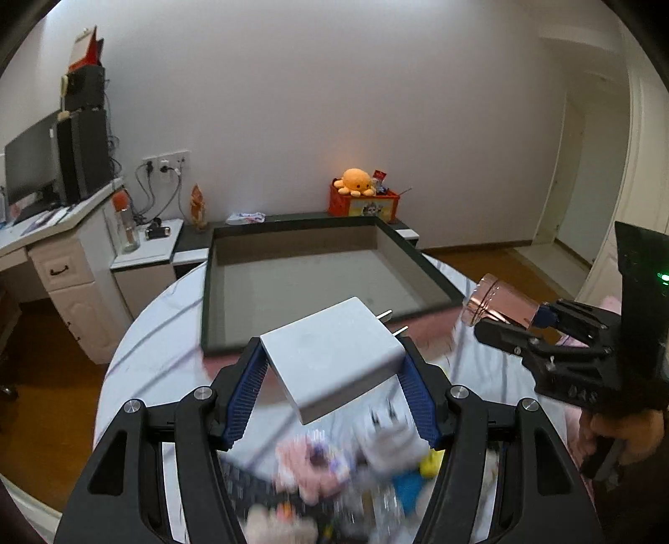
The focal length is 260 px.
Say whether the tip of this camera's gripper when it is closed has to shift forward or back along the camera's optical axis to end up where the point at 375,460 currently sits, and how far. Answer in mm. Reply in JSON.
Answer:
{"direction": "forward", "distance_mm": 19}

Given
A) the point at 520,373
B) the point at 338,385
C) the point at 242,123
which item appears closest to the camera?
the point at 338,385

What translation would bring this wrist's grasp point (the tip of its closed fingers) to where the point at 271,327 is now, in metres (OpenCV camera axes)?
(-0.064, 0.025, 0.157)

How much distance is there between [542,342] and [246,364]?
0.555 feet

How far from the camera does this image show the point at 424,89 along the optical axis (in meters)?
1.160

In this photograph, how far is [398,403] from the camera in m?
0.219

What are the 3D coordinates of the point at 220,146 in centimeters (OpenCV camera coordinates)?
(-51.3, -61.2, 104.3)

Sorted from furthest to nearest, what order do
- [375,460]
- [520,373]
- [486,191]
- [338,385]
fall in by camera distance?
[486,191] > [520,373] > [375,460] > [338,385]

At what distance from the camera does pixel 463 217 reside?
1.847 metres

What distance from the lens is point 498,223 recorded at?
2047 millimetres

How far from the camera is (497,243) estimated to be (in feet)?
7.290

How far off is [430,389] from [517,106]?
247.0cm

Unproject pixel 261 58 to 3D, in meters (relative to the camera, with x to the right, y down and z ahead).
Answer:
(-0.309, -0.999, 0.848)

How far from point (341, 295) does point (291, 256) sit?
0.382 feet

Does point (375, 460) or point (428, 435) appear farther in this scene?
point (375, 460)

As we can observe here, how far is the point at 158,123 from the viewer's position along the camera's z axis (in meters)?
0.851

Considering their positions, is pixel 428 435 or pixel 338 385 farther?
pixel 338 385

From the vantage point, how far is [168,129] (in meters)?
0.893

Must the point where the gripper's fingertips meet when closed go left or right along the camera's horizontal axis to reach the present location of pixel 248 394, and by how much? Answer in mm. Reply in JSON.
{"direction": "left", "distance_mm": 29}

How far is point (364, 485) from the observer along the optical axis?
0.461ft

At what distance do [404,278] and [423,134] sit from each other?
137.9 centimetres

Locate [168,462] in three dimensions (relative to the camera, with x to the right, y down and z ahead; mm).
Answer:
(-132, 155, 141)

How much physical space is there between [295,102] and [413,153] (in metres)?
0.776

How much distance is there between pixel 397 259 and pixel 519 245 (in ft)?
9.797

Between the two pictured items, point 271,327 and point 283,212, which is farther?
point 283,212

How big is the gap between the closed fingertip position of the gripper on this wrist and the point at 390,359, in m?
0.043

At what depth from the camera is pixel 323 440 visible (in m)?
0.168
